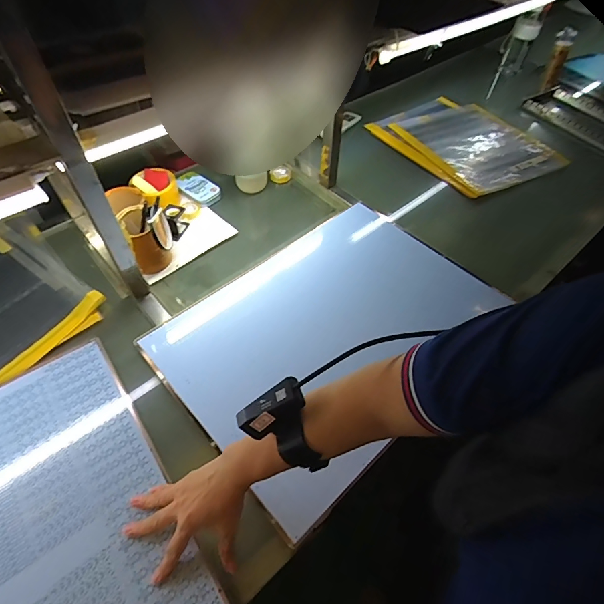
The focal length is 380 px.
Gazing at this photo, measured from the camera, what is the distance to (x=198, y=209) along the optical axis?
0.889m

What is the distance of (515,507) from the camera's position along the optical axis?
8.75 inches

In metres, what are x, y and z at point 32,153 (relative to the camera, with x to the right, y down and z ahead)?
(-0.321, -0.177, 0.453)

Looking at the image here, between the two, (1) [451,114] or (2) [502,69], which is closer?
(1) [451,114]

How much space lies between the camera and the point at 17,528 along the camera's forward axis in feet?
1.599

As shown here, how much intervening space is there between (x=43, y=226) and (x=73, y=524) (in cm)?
64.2

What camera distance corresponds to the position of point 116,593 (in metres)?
0.448

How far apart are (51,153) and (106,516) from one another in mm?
464

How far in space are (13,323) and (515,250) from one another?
132.4 cm

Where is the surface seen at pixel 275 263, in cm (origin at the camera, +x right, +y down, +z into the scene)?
(-6.0, -8.7, 86.1)

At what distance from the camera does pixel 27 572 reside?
459 millimetres

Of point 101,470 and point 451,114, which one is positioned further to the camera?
point 451,114

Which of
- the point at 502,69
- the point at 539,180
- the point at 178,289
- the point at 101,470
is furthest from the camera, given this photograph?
the point at 502,69

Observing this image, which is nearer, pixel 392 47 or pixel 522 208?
pixel 392 47

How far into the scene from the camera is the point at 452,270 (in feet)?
2.601

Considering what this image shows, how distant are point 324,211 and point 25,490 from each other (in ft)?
2.520

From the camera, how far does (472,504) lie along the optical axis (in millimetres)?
252

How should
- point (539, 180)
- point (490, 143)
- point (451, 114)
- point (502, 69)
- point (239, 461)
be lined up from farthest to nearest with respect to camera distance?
1. point (502, 69)
2. point (451, 114)
3. point (490, 143)
4. point (539, 180)
5. point (239, 461)

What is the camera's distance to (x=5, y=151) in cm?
44.0

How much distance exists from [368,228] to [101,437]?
68.3cm

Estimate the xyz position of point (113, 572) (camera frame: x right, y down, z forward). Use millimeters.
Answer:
(-228, 327, 460)

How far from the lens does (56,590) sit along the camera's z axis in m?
0.448

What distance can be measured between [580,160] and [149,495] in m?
1.237
